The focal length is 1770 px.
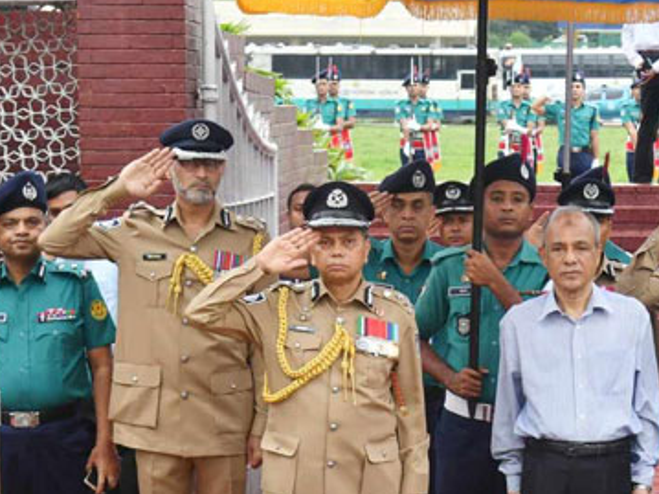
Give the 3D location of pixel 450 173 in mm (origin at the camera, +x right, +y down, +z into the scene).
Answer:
(2461, -1493, 35874)

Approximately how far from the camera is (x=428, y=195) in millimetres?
7988

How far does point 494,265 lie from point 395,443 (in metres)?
1.19

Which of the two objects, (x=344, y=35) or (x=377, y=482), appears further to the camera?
(x=344, y=35)

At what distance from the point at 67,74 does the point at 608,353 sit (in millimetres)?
3627

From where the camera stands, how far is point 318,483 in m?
6.13

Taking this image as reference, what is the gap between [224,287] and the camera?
6187 mm

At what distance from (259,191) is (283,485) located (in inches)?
147

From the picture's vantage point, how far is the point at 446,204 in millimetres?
7912

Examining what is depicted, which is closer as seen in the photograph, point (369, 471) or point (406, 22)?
point (369, 471)

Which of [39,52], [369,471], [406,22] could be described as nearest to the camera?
[369,471]

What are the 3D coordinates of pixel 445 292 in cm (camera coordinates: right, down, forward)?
(49, 19, 746)

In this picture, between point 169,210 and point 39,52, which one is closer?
point 169,210

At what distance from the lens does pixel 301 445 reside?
20.2 feet

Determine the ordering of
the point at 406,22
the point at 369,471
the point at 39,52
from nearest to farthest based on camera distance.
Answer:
1. the point at 369,471
2. the point at 39,52
3. the point at 406,22

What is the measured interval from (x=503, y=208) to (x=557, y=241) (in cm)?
140

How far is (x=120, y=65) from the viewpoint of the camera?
842cm

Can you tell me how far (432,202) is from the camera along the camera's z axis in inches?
317

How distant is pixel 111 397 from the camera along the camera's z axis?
6952 millimetres

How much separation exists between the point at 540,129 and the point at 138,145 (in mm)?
23463

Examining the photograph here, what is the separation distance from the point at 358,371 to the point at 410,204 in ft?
6.21

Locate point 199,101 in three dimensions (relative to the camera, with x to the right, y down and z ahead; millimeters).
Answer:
(-628, -700, 8612)

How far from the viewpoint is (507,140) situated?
29931 millimetres
